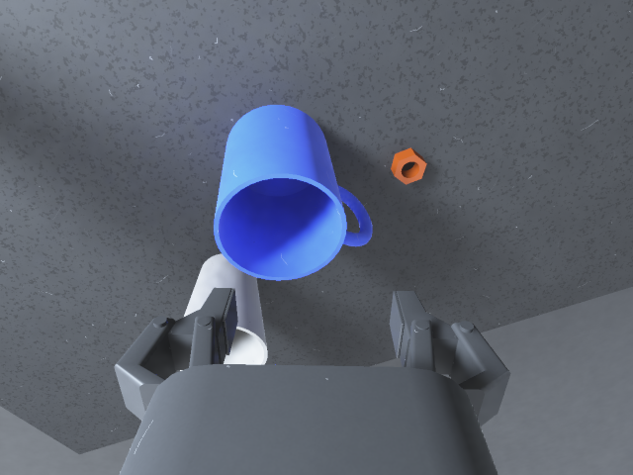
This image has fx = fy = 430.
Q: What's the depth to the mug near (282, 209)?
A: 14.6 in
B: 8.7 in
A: A
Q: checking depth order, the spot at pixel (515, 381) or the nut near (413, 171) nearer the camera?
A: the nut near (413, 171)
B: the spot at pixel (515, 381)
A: A
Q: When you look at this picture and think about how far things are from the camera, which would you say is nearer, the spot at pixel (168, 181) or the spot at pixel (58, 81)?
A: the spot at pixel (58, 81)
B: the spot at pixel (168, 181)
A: A
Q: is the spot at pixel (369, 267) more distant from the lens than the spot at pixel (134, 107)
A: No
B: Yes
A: B
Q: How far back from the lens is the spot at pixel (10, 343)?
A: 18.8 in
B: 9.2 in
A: A
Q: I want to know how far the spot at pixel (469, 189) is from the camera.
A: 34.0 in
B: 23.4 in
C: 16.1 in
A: C
